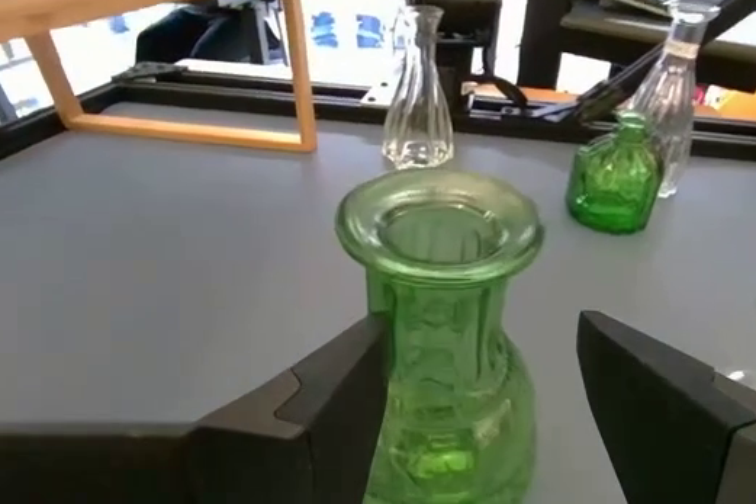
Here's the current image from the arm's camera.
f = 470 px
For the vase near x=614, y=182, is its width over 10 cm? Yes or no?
No.
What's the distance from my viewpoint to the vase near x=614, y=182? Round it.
34 cm.
